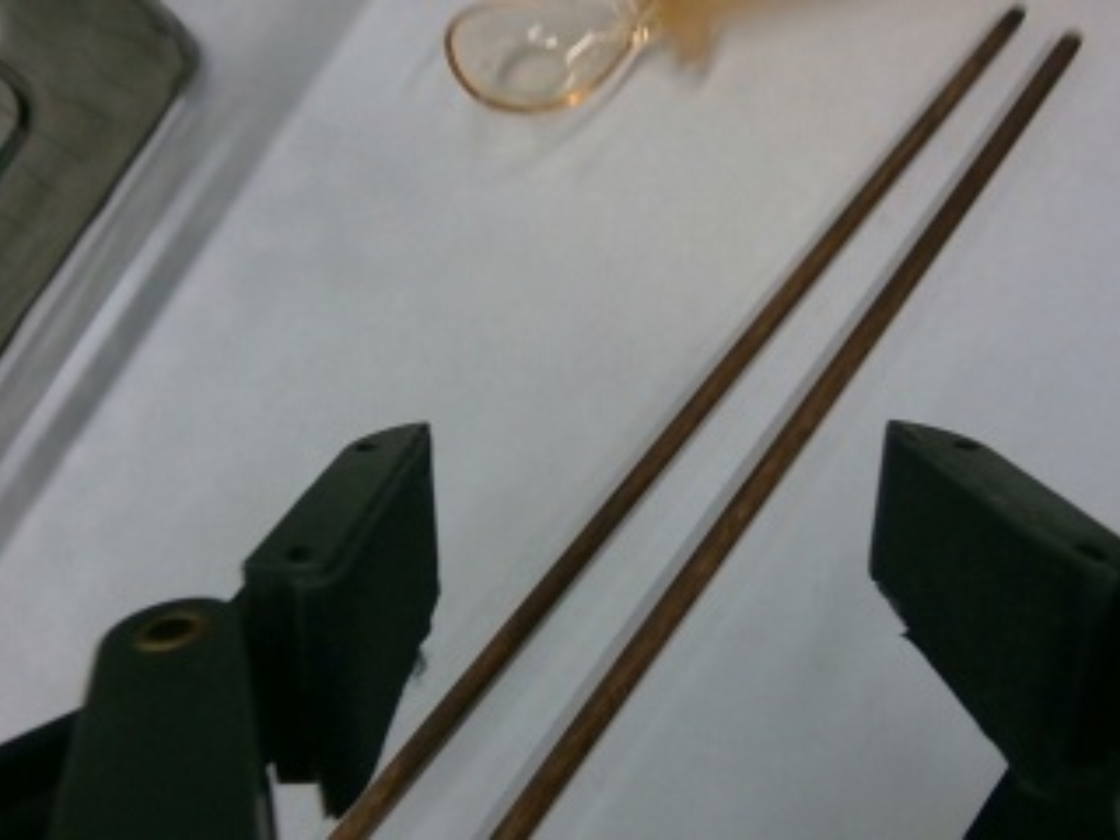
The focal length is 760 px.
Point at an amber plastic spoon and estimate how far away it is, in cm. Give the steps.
Pixel: (544, 43)
Endpoints: (449, 56), (624, 56)
Span in pixels = 624 − 449 = 175 px
Real span ≈ 4.2 cm
Depth = focal length × real span / span in pixels = 760 × 4.2 / 175 = 18.2 cm
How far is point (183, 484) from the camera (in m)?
0.175
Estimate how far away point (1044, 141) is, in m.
0.175
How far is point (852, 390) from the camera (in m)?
0.173
